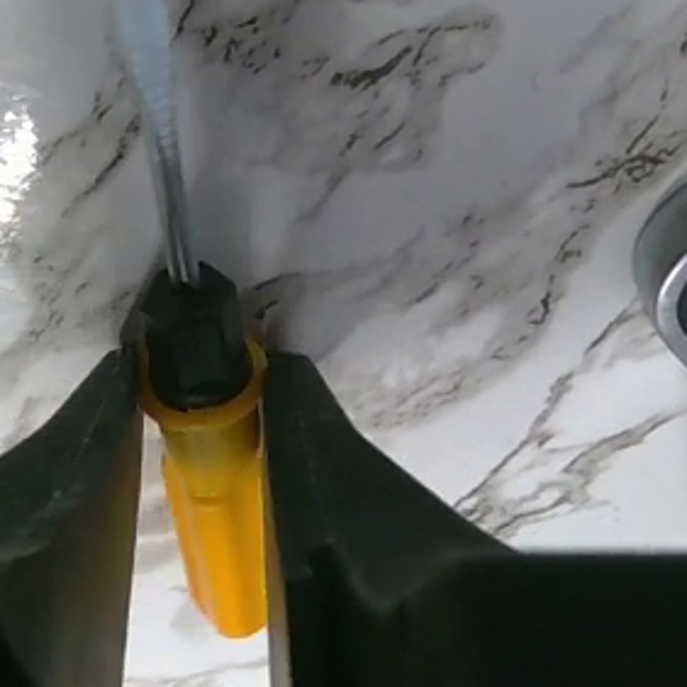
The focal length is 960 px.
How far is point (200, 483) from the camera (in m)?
0.14
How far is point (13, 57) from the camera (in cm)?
11.5
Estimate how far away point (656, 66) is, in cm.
12.0
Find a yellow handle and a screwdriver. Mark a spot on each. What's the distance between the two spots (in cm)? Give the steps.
Yellow handle: at (210, 444), depth: about 13.5 cm
Screwdriver: at (205, 366), depth: about 13.0 cm
Gap in the image plane: about 1.2 cm
Depth gap = 13.5 - 13.0 = 0.5 cm
Total distance = sqrt(gap in the image plane^2 + depth gap^2) = sqrt(1.2^2 + 0.5^2) = 1.3 cm
